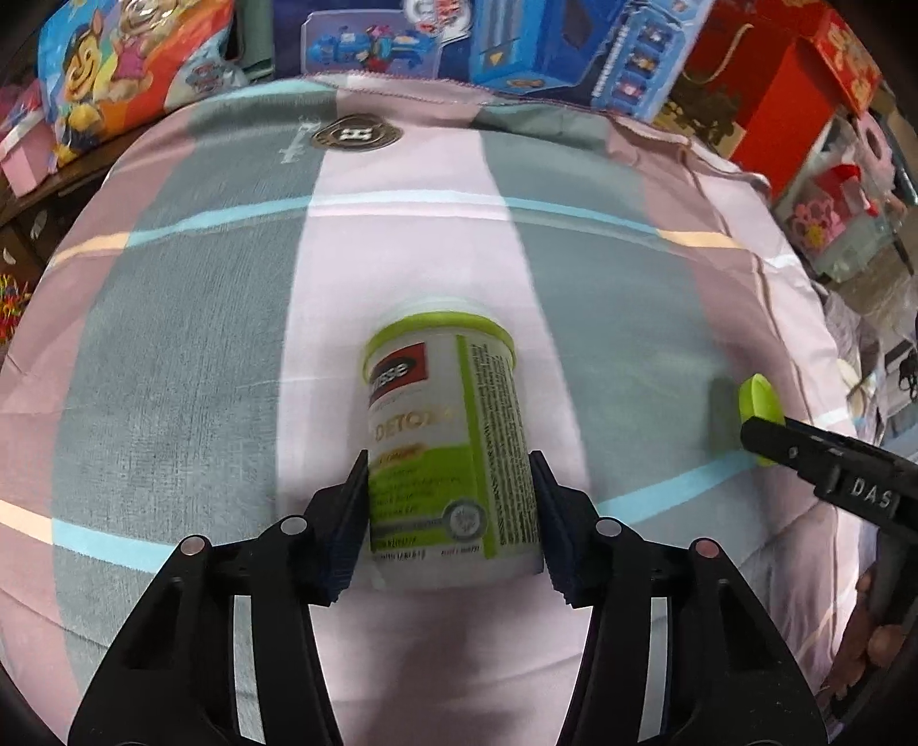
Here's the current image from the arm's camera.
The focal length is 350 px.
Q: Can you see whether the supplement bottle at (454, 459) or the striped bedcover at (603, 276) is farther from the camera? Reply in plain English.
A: Seen from the camera, of the supplement bottle at (454, 459) and the striped bedcover at (603, 276) the further one is the striped bedcover.
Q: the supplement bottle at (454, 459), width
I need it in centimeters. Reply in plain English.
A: In reality, the supplement bottle at (454, 459) is 4.8 cm wide.
